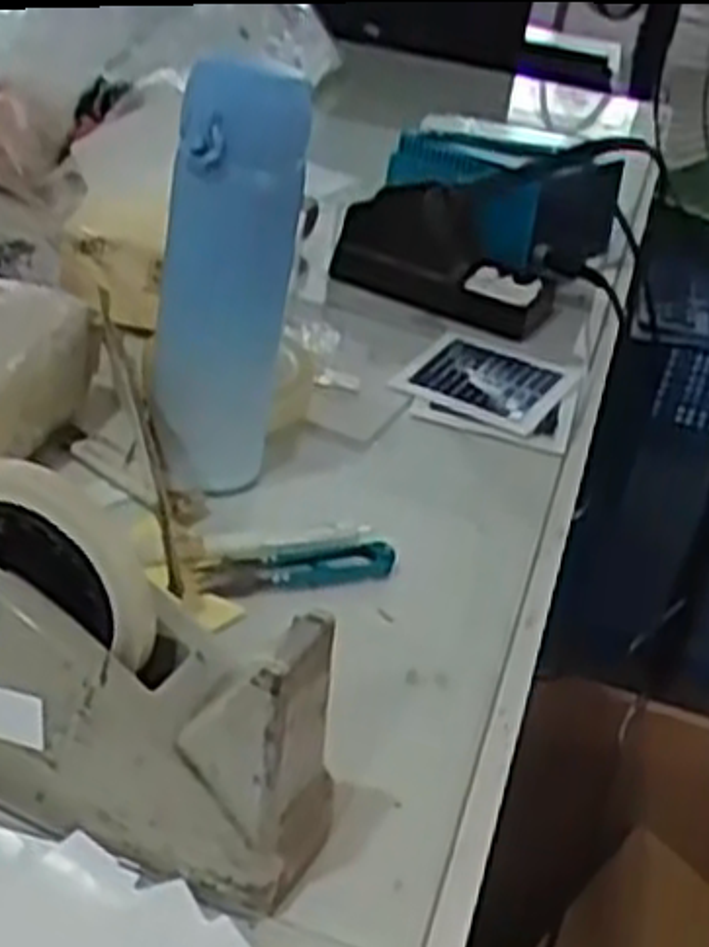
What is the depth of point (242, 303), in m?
0.658
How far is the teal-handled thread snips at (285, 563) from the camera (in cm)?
65.7
